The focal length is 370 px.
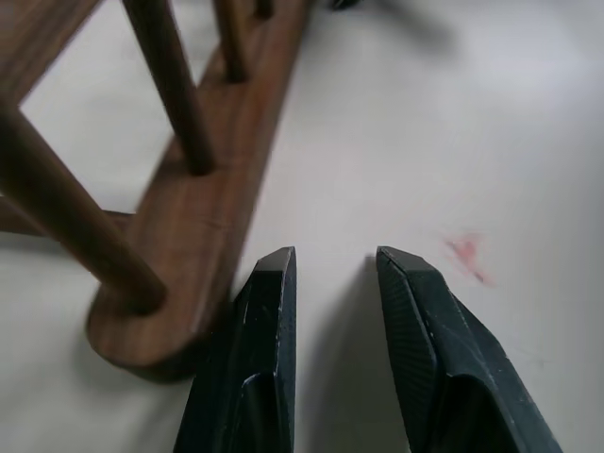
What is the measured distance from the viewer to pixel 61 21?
167 mm

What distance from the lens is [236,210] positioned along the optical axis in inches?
3.71

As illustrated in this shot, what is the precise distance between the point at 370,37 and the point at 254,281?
0.460ft

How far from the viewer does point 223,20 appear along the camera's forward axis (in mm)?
103

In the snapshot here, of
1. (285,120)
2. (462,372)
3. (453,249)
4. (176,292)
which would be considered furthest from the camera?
(285,120)

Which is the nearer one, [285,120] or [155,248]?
[155,248]

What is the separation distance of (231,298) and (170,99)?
0.048m

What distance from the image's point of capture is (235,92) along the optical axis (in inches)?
4.69

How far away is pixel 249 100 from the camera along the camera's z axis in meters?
0.118

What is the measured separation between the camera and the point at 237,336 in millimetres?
65

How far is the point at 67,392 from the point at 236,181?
66 millimetres

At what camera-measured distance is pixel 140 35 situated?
67 mm

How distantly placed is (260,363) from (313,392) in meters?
0.034

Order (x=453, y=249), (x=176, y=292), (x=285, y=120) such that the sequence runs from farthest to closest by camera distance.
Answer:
1. (x=285, y=120)
2. (x=453, y=249)
3. (x=176, y=292)

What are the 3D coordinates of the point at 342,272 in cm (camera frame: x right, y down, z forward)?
(1.1, 1.3, 10.6)

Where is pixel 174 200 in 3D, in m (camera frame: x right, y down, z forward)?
(-0.032, -0.007, 0.093)

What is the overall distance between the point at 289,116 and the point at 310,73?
28 millimetres

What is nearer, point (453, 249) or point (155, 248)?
point (155, 248)

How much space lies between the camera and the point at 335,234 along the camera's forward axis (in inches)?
4.45

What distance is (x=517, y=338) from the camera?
0.097 meters

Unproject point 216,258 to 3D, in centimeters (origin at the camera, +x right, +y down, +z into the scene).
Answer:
(-2.0, 0.7, 8.6)

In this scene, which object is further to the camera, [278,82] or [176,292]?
[278,82]

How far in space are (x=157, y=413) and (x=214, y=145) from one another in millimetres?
70
